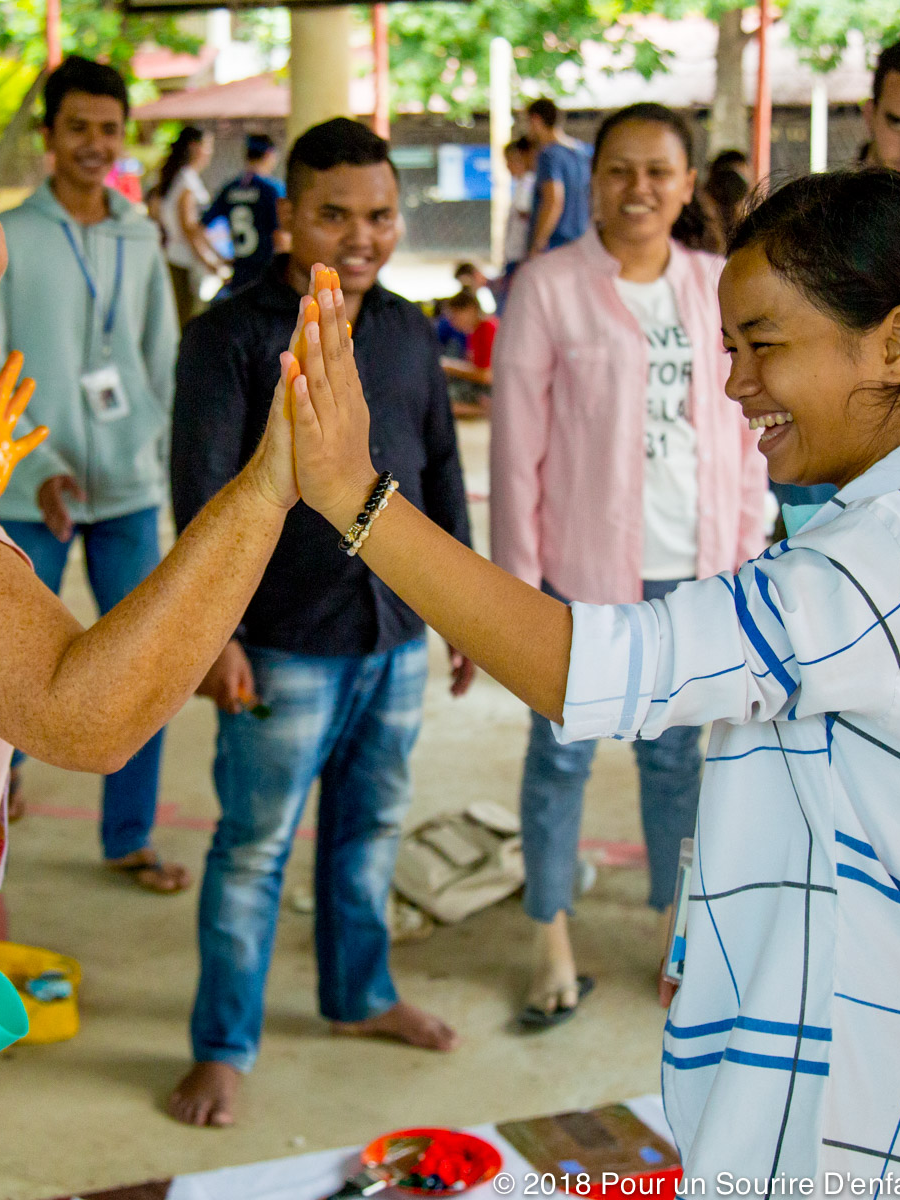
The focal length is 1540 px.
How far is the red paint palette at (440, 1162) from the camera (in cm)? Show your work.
Edges: (360, 1158), (502, 1166)
Real size ≈ 22.1 cm
Size in the image = √((502 − 360)² + (1166 − 1158)²) = 142 px
Depth = focal length × real size ÷ size in the image = 1540 × 22.1 ÷ 142 = 239.7 cm
